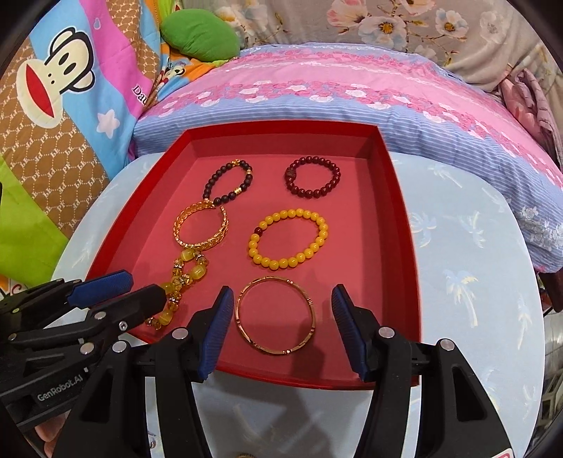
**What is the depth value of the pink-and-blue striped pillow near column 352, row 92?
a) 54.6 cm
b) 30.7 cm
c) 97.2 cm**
b

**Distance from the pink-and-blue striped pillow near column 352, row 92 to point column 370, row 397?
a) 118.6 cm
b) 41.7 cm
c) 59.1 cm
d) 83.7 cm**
b

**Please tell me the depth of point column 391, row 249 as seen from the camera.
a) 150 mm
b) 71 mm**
a

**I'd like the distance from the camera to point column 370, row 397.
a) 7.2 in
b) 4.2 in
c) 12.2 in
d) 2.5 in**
b

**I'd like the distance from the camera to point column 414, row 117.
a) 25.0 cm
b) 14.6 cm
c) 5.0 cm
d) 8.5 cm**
a

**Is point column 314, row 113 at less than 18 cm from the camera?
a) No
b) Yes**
a

